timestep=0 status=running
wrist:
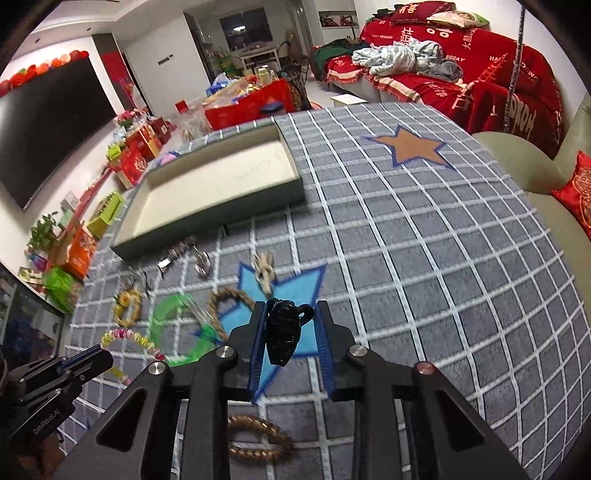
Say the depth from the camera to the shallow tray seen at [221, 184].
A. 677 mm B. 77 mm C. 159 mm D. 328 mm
D.
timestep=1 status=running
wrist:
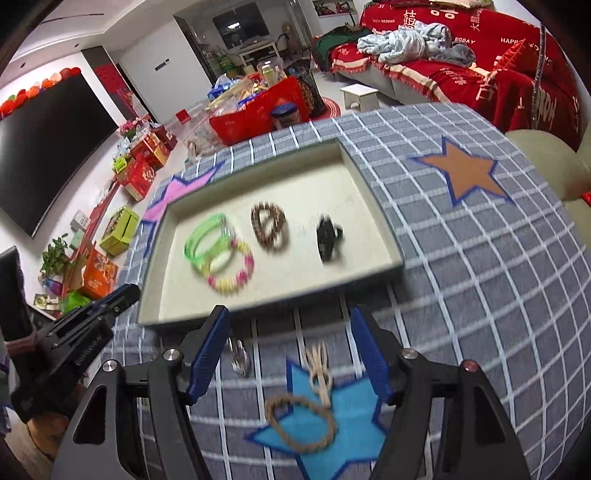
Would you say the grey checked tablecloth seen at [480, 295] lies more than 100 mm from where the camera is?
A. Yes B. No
A.
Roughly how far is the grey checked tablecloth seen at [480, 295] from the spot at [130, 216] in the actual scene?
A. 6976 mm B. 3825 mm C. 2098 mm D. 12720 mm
C.
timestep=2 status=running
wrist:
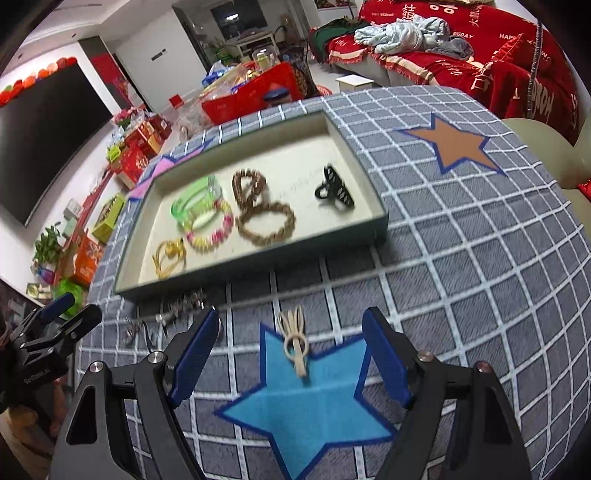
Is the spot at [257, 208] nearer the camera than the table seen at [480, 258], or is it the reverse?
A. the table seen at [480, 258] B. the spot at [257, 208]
A.
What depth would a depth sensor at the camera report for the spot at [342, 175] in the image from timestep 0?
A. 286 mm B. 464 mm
A.
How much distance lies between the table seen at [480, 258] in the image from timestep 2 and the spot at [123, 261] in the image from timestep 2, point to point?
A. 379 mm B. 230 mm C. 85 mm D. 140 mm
A.
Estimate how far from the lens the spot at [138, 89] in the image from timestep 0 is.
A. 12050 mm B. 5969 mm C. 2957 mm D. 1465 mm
C.
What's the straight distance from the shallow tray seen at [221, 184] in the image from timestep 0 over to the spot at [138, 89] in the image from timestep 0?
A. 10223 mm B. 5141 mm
B.
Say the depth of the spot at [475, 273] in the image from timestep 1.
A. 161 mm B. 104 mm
A.
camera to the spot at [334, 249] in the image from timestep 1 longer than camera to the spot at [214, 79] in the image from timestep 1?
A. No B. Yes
A.
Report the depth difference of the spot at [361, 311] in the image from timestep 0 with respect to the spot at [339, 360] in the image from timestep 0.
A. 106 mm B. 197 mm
A.
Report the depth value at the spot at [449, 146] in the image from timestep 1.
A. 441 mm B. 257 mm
B.
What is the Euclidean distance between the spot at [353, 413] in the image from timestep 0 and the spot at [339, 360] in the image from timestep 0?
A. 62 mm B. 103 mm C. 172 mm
B.
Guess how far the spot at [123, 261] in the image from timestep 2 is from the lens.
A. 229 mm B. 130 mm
A.
